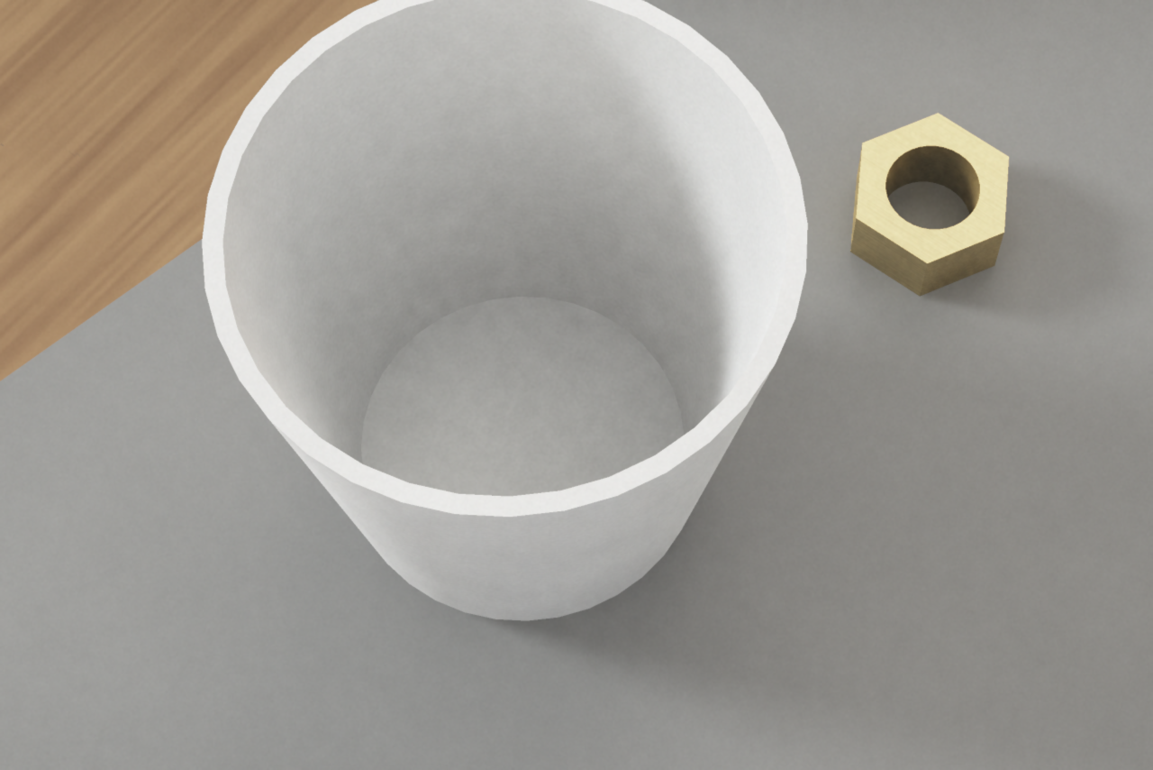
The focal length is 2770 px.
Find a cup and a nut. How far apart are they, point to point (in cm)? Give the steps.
Cup: at (507, 283), depth ≈ 48.3 cm
Nut: at (943, 165), depth ≈ 49.2 cm
Gap in the image plane ≈ 8.0 cm
Depth gap = 49.2 - 48.3 = 0.9 cm
Straight-line distance = sqrt(gap in the image plane^2 + depth gap^2) = sqrt(8.0^2 + 0.9^2) = 8.1 cm
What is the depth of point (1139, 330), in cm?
48.7
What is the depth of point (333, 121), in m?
0.427
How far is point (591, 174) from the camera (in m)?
0.453
